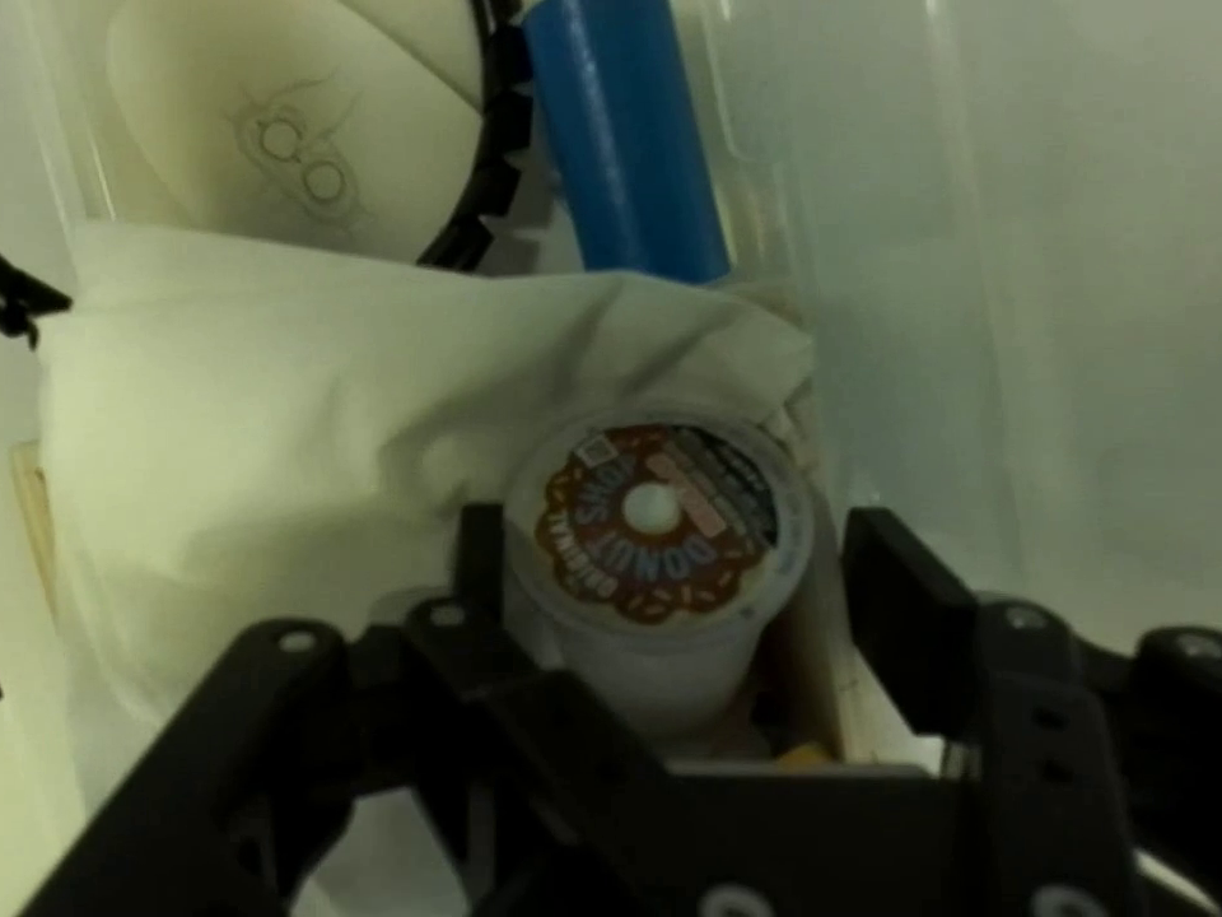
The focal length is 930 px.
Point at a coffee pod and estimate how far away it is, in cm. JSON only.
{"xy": [660, 548], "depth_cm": 14.6}
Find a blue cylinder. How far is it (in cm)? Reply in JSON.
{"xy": [625, 139], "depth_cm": 18.3}
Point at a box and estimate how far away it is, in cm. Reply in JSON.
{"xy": [847, 712], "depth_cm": 15.8}
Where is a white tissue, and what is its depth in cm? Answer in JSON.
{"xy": [252, 406], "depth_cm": 13.9}
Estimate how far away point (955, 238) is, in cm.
21.1
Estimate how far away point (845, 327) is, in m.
0.21
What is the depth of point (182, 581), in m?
0.15
